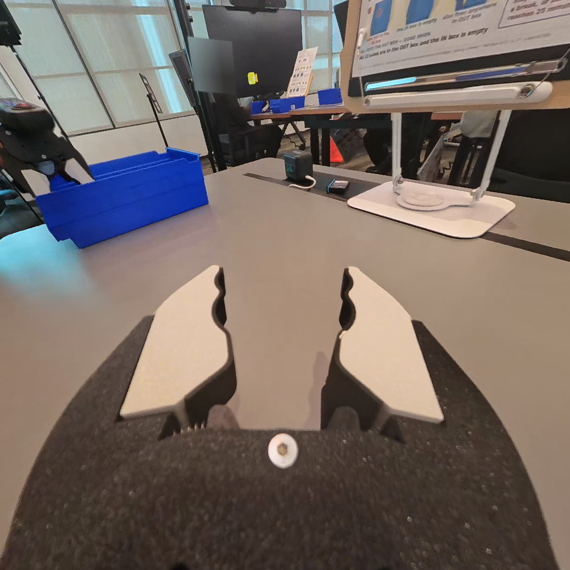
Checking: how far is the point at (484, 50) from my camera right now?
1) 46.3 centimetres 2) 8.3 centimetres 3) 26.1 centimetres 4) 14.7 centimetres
3

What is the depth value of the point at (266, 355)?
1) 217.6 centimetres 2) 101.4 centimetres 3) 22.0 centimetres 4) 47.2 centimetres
3

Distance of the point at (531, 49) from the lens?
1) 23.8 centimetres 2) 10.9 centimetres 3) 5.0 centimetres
1

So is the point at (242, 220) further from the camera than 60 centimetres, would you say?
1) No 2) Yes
1

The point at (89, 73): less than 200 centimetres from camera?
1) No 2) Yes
1

